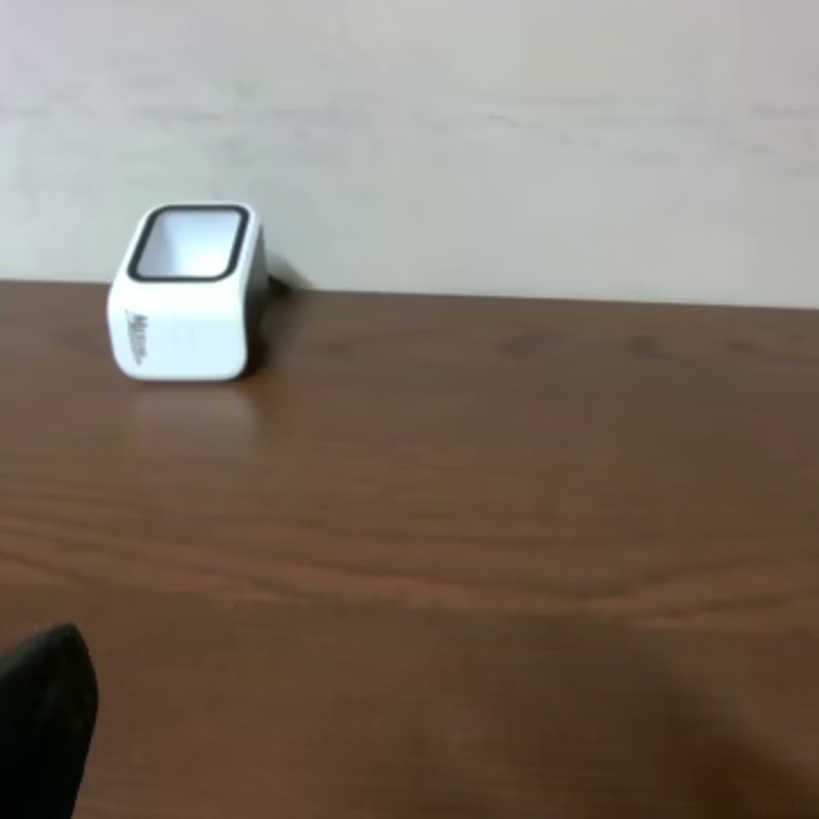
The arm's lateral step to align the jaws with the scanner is 6.4 in left.
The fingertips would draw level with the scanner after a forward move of 14.8 in.
